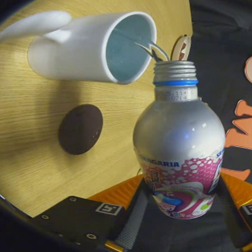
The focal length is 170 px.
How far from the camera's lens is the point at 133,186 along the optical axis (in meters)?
0.117

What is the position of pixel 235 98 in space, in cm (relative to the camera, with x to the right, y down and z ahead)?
(57.4, -19.4, 73.0)

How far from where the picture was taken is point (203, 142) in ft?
0.254

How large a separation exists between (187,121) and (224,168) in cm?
91.2

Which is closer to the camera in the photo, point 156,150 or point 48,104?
point 156,150

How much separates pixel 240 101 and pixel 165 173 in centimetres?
88.1

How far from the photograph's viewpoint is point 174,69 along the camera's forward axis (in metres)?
0.078

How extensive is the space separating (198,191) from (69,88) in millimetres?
246

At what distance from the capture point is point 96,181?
429mm

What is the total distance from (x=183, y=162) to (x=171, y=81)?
5.7cm

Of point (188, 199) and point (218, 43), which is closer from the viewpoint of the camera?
point (188, 199)

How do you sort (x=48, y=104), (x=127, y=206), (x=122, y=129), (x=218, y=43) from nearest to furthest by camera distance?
(x=127, y=206), (x=48, y=104), (x=122, y=129), (x=218, y=43)

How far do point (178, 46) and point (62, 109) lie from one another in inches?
24.72

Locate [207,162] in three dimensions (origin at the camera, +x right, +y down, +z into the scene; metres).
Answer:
(0.044, 0.028, 0.081)

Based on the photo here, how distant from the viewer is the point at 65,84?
230mm

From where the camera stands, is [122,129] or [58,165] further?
[122,129]

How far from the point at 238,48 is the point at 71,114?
1078mm

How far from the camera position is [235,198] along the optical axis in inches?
2.77

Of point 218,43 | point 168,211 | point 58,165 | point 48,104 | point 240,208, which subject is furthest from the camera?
point 218,43

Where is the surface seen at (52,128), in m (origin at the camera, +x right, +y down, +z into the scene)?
(-0.123, 0.006, 0.237)

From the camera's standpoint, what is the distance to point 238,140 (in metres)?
0.726

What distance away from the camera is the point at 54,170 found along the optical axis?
0.849 ft

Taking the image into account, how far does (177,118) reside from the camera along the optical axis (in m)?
0.082
